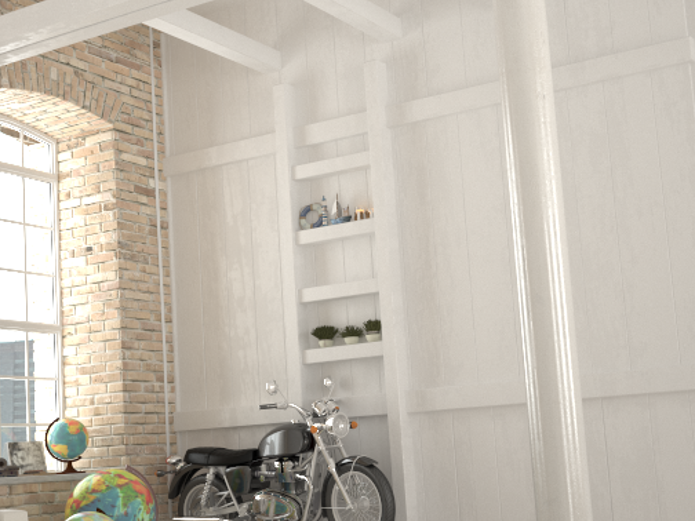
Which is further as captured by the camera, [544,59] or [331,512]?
[331,512]

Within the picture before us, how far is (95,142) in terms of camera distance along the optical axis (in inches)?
409

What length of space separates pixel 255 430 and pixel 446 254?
2205 mm

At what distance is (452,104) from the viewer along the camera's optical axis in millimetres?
9407

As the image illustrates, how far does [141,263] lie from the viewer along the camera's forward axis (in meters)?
10.4

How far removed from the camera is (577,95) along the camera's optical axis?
8.97 metres

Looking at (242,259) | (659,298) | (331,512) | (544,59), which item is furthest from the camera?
(242,259)

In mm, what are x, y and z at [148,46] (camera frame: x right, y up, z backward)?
(-1772, 1903, -10882)

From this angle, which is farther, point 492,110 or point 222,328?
point 222,328

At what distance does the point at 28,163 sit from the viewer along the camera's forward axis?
33.9ft

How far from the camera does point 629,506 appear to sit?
27.7ft

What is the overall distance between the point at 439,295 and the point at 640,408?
1.75m

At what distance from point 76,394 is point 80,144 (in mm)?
2142

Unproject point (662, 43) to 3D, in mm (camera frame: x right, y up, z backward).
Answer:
(2180, 1505, -8618)

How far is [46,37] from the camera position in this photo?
296 inches

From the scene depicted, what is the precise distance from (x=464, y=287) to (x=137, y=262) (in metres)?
2.86

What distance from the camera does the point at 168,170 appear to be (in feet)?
35.3

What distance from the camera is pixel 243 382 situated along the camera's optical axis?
33.5 feet

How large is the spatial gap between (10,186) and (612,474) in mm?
5324

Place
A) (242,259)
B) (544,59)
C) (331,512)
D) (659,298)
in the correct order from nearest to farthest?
(544,59) < (659,298) < (331,512) < (242,259)

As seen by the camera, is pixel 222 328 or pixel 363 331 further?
pixel 222 328

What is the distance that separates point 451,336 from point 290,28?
3.02m

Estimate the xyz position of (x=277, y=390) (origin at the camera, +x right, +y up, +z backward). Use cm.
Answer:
(-53, -98, -924)
